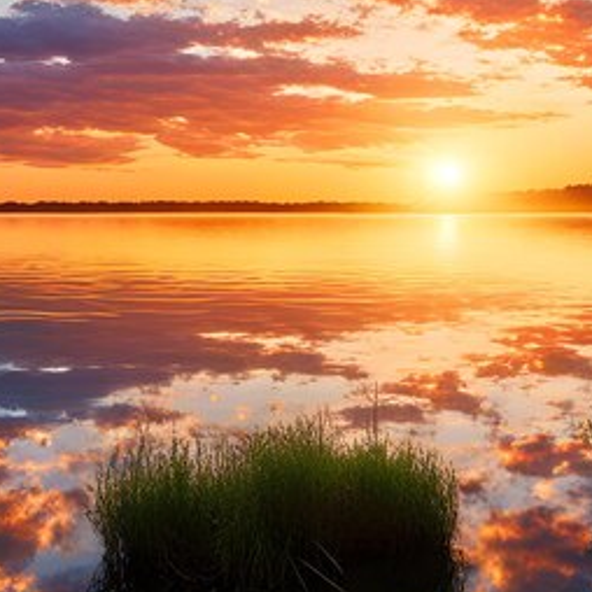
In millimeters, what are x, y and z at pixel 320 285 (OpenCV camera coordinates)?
(1197, -533, 50548)

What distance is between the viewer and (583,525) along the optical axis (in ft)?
46.2

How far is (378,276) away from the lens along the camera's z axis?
2247 inches

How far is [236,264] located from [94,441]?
47.5 metres

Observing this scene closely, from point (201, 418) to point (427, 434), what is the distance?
4.35 m

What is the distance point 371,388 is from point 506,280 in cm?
3133

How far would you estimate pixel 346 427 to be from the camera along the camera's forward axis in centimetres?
1887

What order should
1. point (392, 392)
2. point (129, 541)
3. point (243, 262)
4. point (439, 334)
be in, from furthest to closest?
point (243, 262), point (439, 334), point (392, 392), point (129, 541)

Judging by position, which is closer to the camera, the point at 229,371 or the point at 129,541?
the point at 129,541

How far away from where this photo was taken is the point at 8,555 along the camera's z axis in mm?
13284

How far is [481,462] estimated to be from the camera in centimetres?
1724

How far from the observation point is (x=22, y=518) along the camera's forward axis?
14.7 metres

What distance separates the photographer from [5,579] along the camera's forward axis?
1246 cm

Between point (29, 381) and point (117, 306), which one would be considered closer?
point (29, 381)

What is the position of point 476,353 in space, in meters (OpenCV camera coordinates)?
(4.89, 1.52, 28.61)

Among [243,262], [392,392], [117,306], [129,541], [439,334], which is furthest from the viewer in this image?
[243,262]

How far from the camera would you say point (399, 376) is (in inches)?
991

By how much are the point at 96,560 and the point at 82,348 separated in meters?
18.1

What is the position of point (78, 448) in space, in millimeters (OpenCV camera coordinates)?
(-3735, 2596, 18780)

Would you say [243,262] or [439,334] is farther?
[243,262]

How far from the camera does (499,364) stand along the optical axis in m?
26.6

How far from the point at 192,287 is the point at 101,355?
19972 mm

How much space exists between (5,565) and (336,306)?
2866cm
